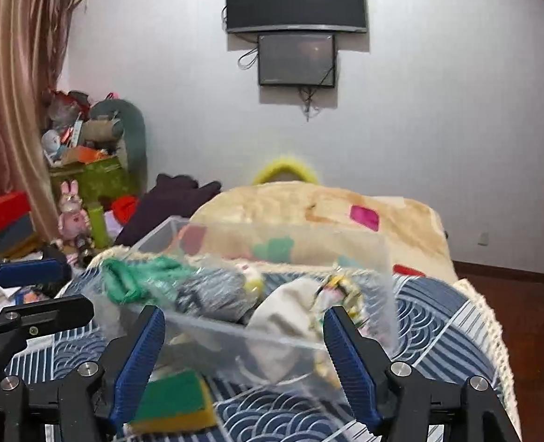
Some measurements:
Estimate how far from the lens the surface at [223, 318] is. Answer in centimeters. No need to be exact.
Around 22 cm.
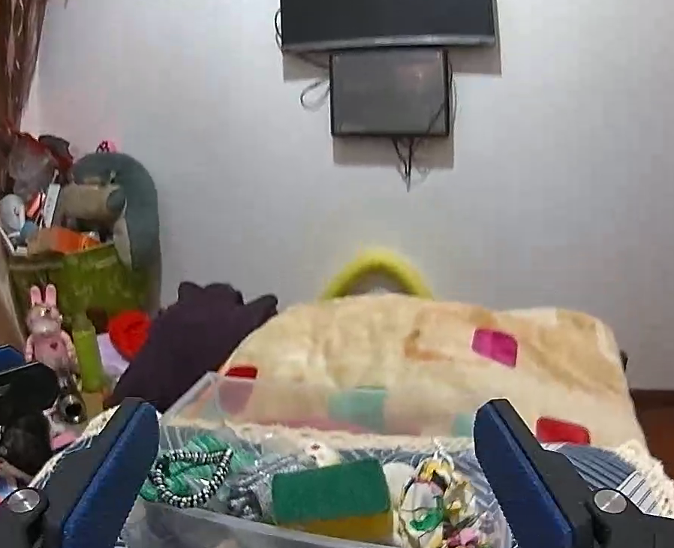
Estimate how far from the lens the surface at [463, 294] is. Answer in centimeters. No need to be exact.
Around 162 cm.
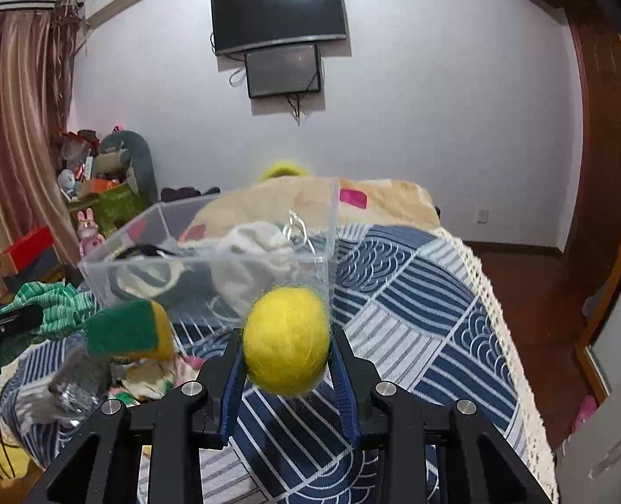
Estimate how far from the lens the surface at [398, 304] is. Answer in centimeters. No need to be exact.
Around 21 cm.
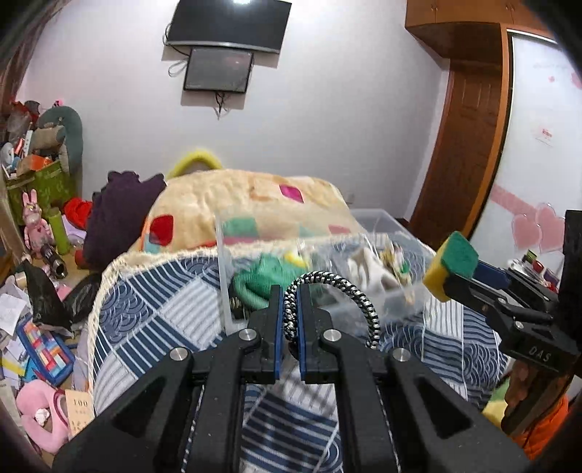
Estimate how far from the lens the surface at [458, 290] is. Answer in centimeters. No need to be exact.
Around 12 cm.
